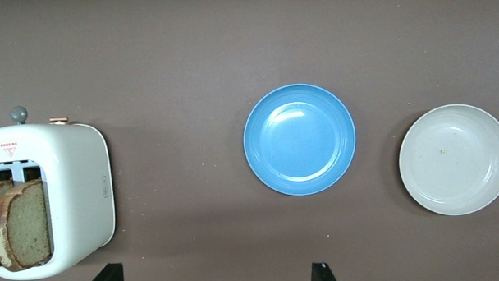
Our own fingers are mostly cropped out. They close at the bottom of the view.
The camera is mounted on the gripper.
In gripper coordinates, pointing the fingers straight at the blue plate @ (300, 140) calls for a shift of 4.8 inches to the right and 1.6 inches up.
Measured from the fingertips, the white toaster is 14.8 inches away.
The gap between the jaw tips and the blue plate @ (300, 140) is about 17.4 inches.
